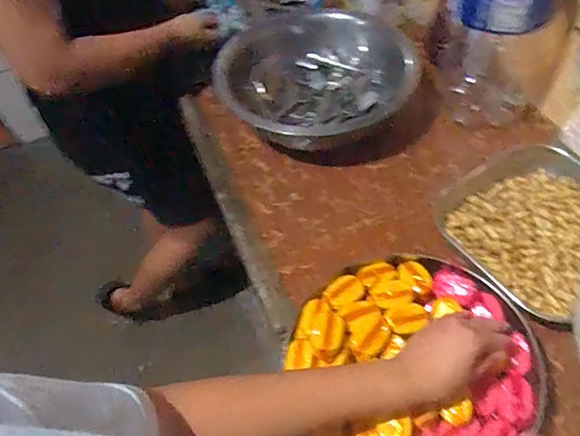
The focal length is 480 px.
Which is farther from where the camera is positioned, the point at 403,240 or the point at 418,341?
the point at 403,240

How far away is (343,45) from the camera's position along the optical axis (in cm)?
99.2

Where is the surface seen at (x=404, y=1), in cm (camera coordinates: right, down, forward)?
(24.9, -46.8, 103.0)

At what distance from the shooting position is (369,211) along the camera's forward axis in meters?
0.795

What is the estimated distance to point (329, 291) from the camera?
62.8cm

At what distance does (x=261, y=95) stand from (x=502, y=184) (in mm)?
494

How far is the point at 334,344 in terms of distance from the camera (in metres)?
0.556

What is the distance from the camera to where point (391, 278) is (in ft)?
2.093

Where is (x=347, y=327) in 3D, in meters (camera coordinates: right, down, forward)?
(0.072, 0.137, 0.584)

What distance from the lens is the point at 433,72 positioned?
0.905m

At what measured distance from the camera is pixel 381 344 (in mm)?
557

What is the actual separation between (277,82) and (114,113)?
1.110ft

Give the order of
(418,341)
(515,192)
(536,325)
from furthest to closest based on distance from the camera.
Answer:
(515,192) > (536,325) > (418,341)

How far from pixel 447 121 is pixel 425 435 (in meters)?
0.590

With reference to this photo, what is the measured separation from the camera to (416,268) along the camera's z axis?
65.2cm

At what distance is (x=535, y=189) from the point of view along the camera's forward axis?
741 mm

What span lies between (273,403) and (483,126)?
0.671 metres

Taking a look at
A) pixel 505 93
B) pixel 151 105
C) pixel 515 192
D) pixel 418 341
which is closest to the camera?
pixel 418 341

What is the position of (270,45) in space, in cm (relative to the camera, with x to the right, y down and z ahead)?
(-3.8, -35.5, 100.3)

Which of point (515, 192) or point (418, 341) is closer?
point (418, 341)

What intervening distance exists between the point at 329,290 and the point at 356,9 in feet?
2.411

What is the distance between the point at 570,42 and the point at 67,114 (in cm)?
89.2

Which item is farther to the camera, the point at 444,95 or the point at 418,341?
the point at 444,95
